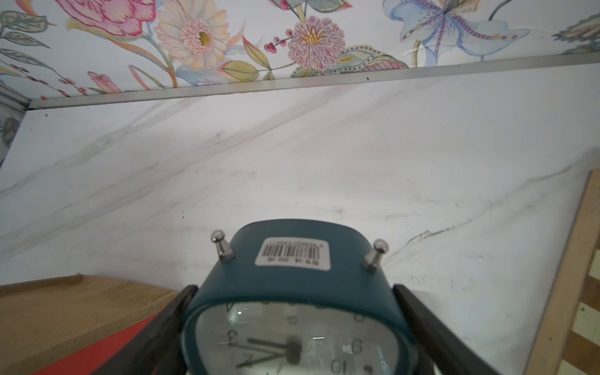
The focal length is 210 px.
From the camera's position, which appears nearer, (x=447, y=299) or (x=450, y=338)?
(x=450, y=338)

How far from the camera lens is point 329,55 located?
0.34 m

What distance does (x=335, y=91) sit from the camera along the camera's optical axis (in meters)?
0.33

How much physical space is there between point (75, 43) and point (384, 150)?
1.711ft

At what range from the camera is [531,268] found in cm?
23.0

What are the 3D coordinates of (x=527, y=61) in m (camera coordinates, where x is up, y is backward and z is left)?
(0.161, -0.305, -0.343)

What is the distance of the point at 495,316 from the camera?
225mm

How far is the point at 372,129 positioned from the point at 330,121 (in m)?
0.06

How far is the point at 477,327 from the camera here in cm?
22.6

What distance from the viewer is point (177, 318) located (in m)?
0.08

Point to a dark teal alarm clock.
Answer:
[294,276]

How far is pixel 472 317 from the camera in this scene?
0.750ft

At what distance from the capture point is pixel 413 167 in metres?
0.28

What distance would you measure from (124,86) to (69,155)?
163 mm

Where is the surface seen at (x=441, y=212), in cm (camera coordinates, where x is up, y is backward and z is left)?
(-3.9, -26.1, -18.5)

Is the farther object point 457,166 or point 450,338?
point 457,166

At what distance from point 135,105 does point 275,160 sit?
1.035 ft
